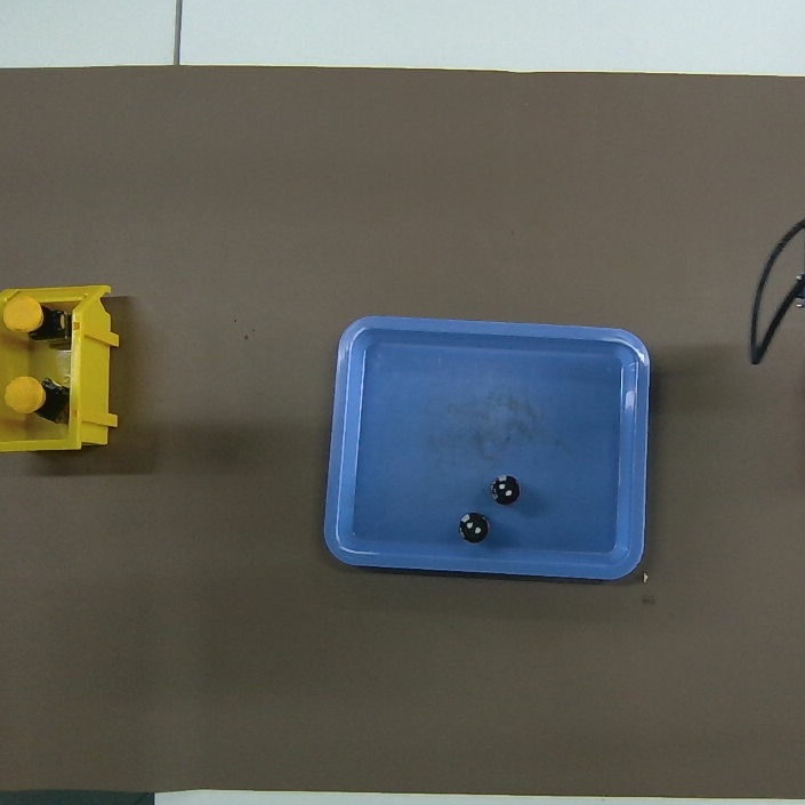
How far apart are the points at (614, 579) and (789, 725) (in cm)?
23.7
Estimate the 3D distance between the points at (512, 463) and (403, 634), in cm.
21.6
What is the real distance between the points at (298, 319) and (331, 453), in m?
0.157
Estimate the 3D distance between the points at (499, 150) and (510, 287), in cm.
15.9
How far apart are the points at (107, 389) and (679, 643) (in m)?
0.668
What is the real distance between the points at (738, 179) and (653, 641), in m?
0.520
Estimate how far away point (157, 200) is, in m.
0.880
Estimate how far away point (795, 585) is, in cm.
83.9
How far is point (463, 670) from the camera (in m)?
0.826
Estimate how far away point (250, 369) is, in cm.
86.6
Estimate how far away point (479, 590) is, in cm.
83.6
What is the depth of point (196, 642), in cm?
82.5
